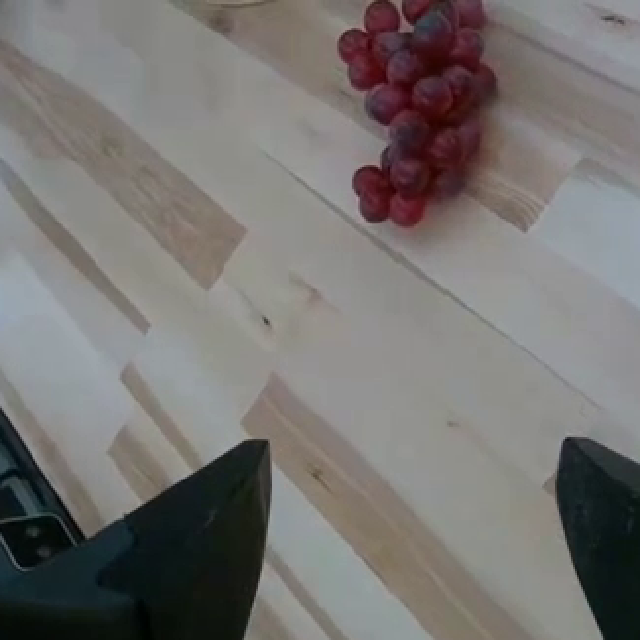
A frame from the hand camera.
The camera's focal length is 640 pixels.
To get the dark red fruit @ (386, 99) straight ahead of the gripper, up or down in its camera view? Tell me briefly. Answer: In the picture, up.
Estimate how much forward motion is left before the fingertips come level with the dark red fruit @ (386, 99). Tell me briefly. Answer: 8.9 inches.
